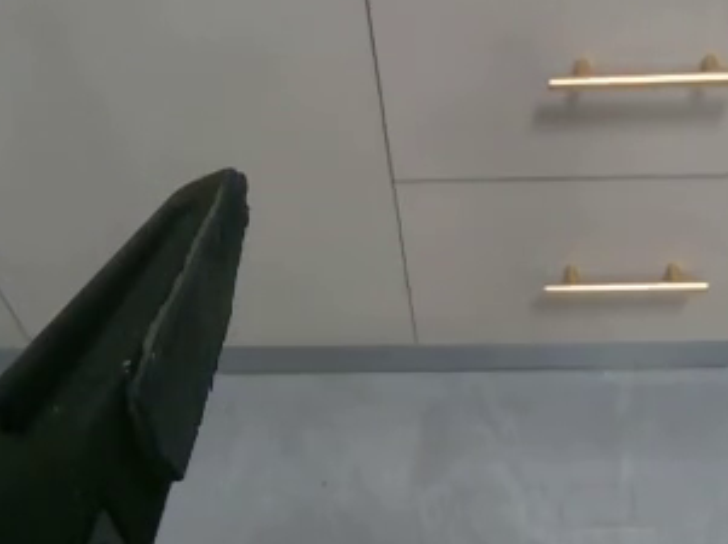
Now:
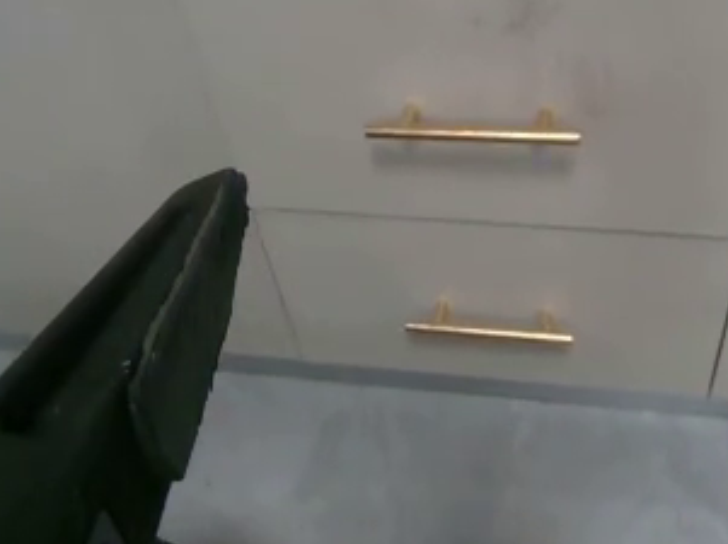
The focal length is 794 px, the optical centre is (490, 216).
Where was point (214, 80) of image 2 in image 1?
[387, 49]
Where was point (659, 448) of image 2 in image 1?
out of view
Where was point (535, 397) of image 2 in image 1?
[638, 362]
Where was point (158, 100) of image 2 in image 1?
[324, 73]
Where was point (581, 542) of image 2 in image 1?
[716, 487]
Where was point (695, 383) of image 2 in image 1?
out of view
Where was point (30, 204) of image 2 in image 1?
[155, 200]
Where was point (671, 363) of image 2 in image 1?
out of view
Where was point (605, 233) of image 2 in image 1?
out of view
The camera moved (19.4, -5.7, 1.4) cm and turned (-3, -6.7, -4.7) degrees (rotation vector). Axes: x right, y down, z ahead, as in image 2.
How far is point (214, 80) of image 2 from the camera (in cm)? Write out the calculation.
Match in image 1: (387, 49)
Lens distortion: small
Corrected for the turn = (387, 49) rotated by (3, 6.7, 4.7) degrees = (495, 2)
Disparity in x = 495 - 214 = 281 px
Pixels from centre = 495 - 490 = 5 px
Depth = (focal length × move right - pixels from centre × move ahead) / disparity = (794 × 19.4 - 5 × 1.4) / 281 = (15403.6 - 7) / 281 = 15396.6 / 281 = 54.8 cm
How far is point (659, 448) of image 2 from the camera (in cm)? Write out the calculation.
Match in image 1: out of view, so can't triangulate
Depth by eye ≈ 76.2 cm
